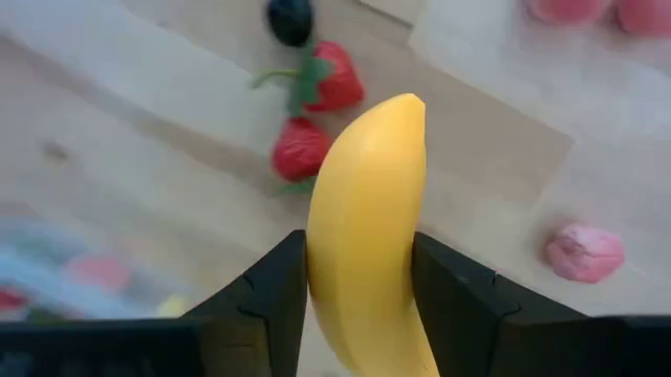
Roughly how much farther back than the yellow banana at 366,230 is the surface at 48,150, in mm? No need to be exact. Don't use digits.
One hundred three millimetres.

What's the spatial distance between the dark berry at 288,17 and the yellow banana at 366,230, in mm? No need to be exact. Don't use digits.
One hundred eleven millimetres.

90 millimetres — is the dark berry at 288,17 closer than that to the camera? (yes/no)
No.

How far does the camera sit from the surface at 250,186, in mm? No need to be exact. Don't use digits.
One hundred eighty-nine millimetres.

